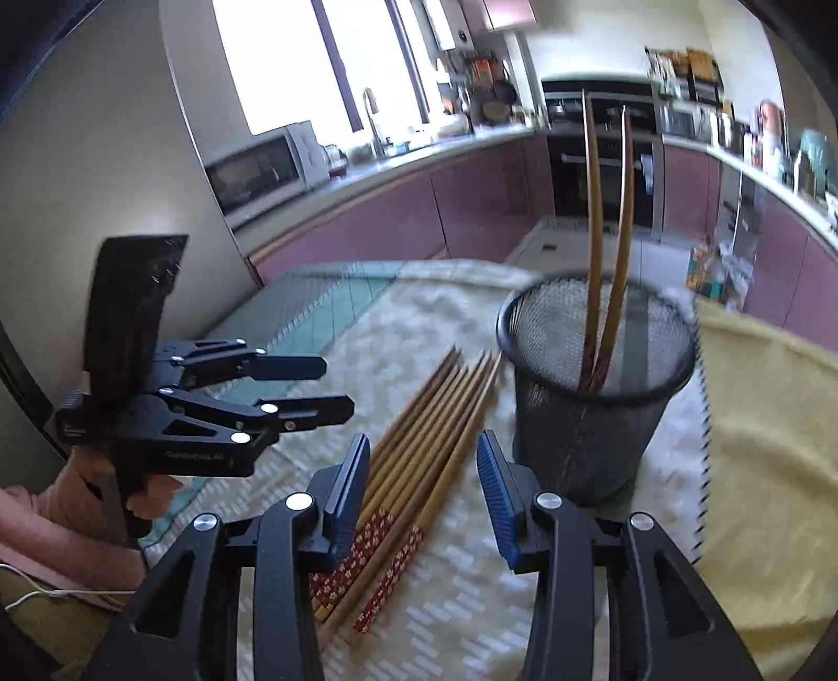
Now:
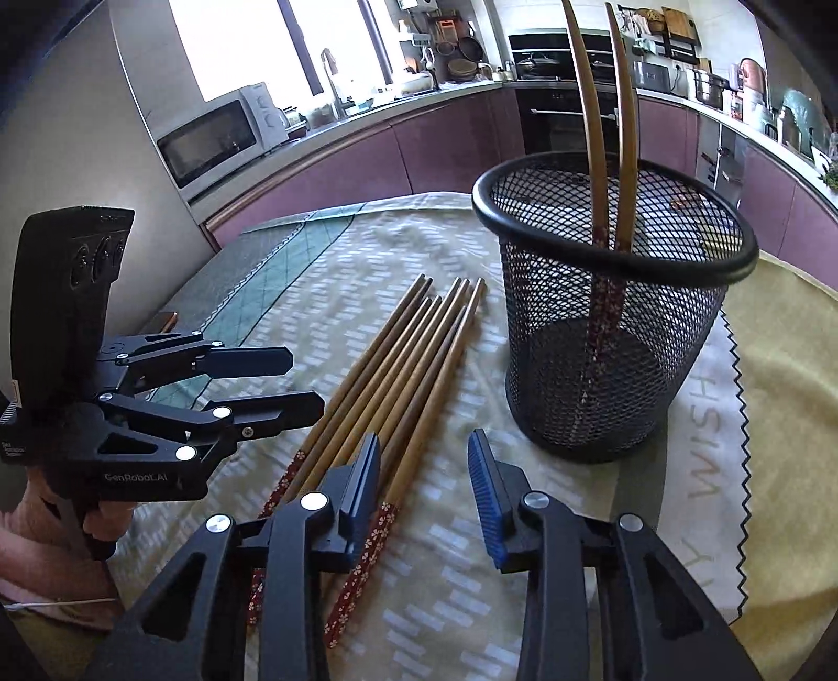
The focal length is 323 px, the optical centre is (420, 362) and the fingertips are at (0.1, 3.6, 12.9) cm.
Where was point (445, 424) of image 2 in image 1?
[464, 472]
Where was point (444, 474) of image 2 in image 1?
[460, 509]
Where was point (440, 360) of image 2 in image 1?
[464, 420]
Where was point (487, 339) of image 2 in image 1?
[502, 407]
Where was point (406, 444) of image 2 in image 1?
[434, 484]
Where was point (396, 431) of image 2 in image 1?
[427, 475]
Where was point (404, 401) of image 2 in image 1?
[434, 452]
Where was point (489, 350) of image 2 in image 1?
[503, 417]
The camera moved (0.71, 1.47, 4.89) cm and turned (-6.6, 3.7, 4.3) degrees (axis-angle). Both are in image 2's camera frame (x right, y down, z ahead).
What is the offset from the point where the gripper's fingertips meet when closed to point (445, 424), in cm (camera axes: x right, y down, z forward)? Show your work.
Match in image 1: (464, 472)
Lens distortion: small
With the camera's turn undone = (464, 472) rotated by (6.6, -3.7, -4.3) degrees = (448, 429)
Parallax in y = 429 - 424 = 5 px, too small to triangulate
Estimated depth ≈ 14.8 cm
Right of the camera = (x - centre x) × depth / focal length = (445 - 420) × 14.8 / 323 = 1.1 cm
Down from the camera = (y - centre y) × depth / focal length = (424 - 362) × 14.8 / 323 = 2.8 cm
Offset = (right, down, depth) - fingertips = (1.1, 2.8, 14.8) - (0.1, 3.6, 12.9) = (1.0, -0.8, 1.9) cm
If I closed now, would that point be between the fingertips? no
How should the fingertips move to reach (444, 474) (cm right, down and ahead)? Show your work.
Match in image 1: (460, 509)
Lens distortion: too large to triangulate
Estimated depth ≈ 13.2 cm
Right of the camera ≈ 1.0 cm
Down from the camera ≈ 4.8 cm
Offset = (right, down, depth) - fingertips = (1.0, 4.8, 13.2) - (0.1, 3.6, 12.9) = (0.9, 1.2, 0.3) cm
If I closed now, would that point be between the fingertips? maybe
